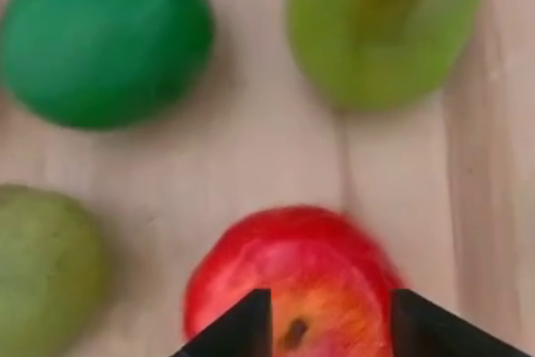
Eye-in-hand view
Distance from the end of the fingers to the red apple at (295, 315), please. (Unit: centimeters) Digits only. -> 3.3
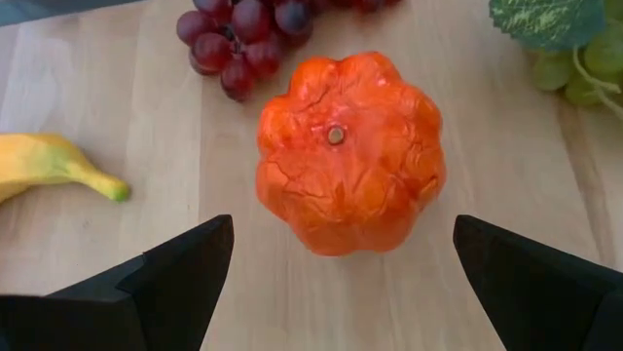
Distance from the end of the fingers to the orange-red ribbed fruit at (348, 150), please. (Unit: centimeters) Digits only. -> 2.9
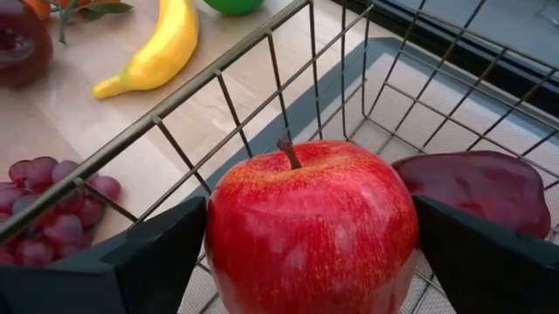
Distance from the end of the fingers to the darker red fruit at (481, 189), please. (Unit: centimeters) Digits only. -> 10.0
